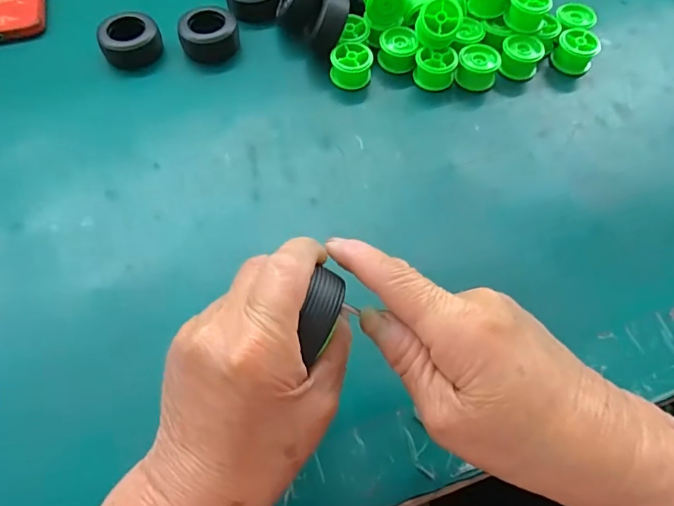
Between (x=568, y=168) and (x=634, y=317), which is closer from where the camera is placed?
(x=634, y=317)

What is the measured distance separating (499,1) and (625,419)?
0.36 metres

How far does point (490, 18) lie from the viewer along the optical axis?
0.42m

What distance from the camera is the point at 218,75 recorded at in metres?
0.42

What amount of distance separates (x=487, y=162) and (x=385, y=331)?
0.702 ft

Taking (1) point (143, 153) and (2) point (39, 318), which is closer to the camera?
(2) point (39, 318)

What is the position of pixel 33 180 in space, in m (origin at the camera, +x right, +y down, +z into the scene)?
(-0.220, -0.053, 0.355)

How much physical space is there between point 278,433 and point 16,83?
39.7 cm

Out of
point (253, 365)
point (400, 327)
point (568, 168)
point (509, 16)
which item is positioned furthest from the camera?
point (509, 16)

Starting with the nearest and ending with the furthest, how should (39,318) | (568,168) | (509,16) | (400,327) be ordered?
(400,327)
(39,318)
(568,168)
(509,16)

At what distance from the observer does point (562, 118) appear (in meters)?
0.39

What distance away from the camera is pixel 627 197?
13.85 inches

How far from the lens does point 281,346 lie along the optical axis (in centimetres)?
17.6

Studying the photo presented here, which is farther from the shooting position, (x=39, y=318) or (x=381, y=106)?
(x=381, y=106)

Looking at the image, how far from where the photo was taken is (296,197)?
1.151 feet

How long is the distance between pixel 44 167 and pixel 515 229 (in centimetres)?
34.3

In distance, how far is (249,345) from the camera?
172mm

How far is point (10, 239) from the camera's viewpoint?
331mm

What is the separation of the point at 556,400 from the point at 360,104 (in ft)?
0.96

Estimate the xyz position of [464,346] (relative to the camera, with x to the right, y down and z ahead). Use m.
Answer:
(0.046, 0.034, 0.176)

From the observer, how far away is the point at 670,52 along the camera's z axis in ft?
1.42

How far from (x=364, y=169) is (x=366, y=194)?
0.02 meters

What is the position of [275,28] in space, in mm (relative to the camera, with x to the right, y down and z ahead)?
(-56, -203, 444)
